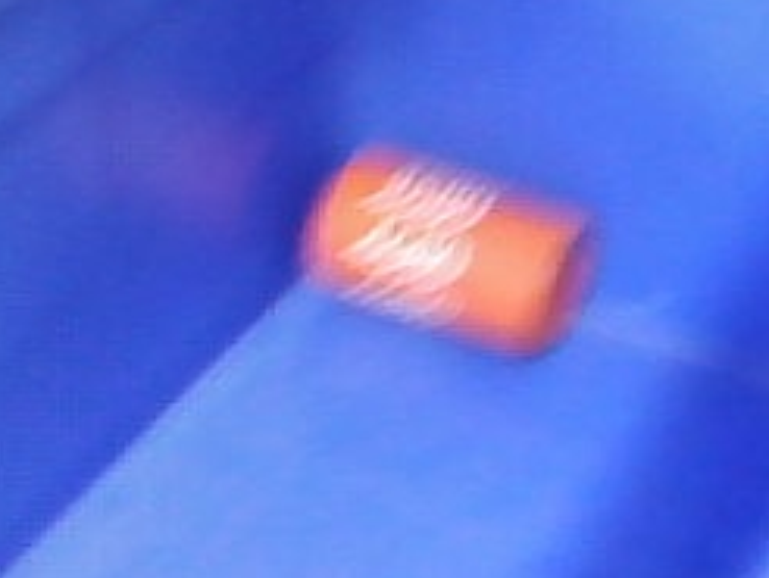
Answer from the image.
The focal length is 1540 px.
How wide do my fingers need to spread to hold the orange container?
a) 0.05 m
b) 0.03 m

a

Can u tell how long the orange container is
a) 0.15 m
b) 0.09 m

b

